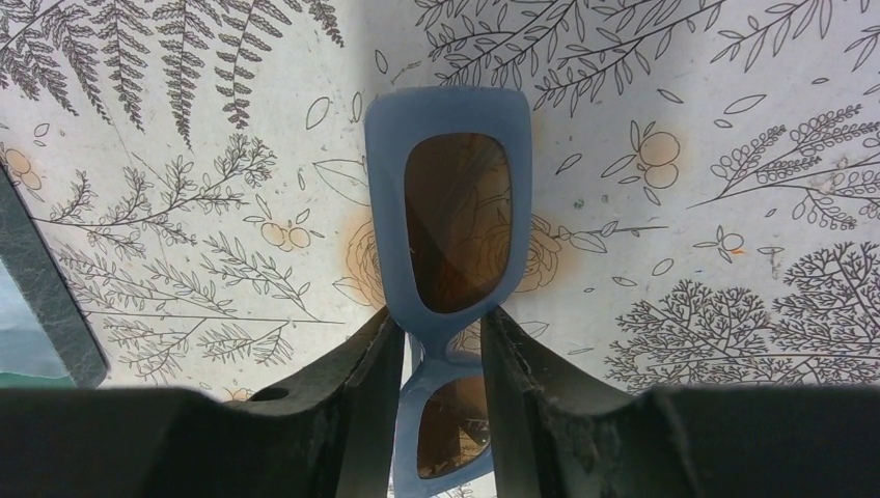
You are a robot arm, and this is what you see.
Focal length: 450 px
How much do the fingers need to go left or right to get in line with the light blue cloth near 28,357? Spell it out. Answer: Twenty-one centimetres to the left
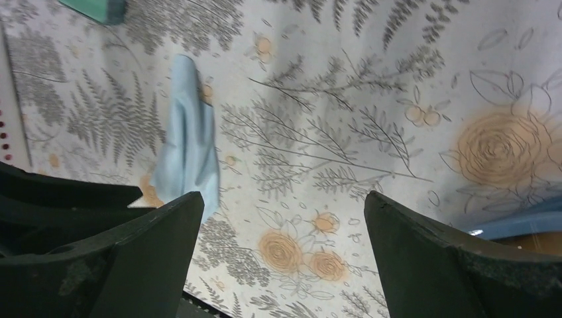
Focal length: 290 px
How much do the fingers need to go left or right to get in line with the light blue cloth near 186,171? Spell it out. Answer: Eight centimetres to the left
